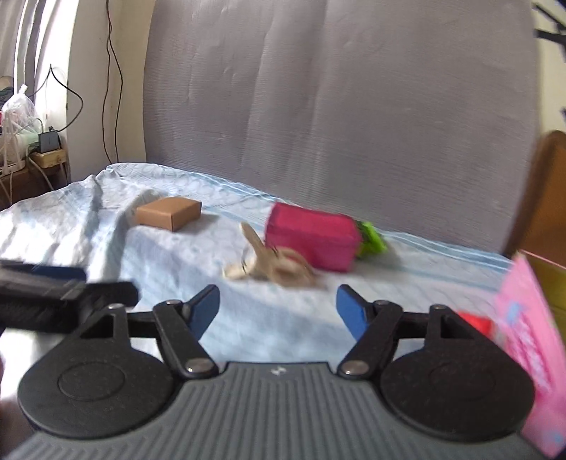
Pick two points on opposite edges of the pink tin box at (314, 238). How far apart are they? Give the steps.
True size: about 9.6 cm
Opposite edges: (265, 229), (359, 247)
Apparent size = sqrt((359 - 265)^2 + (247 - 229)^2) = 96 px
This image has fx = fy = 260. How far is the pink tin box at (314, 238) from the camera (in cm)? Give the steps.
Distance from the camera = focal length * true size / apparent size = 260 * 9.6 / 96 = 26.0 cm
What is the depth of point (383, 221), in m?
0.397
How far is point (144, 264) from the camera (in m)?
0.246
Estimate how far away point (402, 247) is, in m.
0.343
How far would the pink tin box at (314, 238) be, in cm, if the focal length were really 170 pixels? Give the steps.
Distance from the camera = focal length * true size / apparent size = 170 * 9.6 / 96 = 17.0 cm
